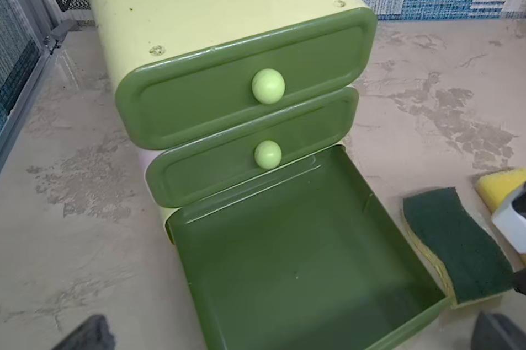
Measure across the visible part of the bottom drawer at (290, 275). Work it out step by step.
Actual size ≈ 20.9 cm
Opposite edges: (203, 334), (386, 211)
Size in the image = √((386 − 203)² + (334 − 211)²) = 220 px
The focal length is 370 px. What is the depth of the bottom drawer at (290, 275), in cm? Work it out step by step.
Distance from the camera = focal length × actual size / size in the image = 370 × 20.9 / 220 = 35.1 cm
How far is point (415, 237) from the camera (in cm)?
40.5
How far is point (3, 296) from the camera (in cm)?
35.0
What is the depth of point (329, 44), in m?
0.281
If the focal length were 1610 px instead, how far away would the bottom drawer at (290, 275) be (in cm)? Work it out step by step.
Distance from the camera = focal length × actual size / size in the image = 1610 × 20.9 / 220 = 152.9 cm
